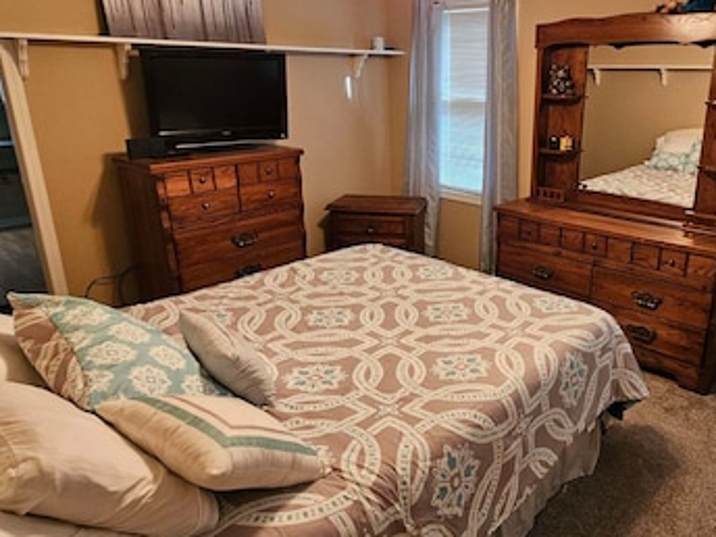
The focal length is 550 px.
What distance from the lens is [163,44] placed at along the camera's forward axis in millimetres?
3188

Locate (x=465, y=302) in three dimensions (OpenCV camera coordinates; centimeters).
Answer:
(44, 13, 211)

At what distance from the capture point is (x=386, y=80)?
14.0 ft

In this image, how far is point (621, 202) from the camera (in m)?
2.86

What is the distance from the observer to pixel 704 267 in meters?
2.33

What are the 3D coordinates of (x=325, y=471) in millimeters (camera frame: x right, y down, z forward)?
(-57, 467, 1324)

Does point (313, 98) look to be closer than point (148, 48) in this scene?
No

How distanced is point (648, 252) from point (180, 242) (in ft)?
7.98

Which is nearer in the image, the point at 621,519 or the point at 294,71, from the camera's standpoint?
the point at 621,519

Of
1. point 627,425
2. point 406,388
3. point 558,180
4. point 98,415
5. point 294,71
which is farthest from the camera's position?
point 294,71

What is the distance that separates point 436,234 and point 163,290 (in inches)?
75.8

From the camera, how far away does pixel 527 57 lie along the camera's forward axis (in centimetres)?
326

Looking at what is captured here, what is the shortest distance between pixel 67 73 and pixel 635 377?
310 centimetres

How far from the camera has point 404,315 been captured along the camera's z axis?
2067 millimetres

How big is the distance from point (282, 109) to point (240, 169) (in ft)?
1.79

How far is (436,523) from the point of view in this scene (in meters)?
1.36

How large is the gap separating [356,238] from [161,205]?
1.35 meters

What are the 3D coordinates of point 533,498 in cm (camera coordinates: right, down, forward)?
(58, 75, 172)

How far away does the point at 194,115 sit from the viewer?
10.8 ft

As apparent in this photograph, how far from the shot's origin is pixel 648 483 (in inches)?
77.9

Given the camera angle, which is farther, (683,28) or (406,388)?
(683,28)

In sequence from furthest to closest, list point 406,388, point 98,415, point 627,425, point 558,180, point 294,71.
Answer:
point 294,71 → point 558,180 → point 627,425 → point 406,388 → point 98,415

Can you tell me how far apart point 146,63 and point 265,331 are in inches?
72.7
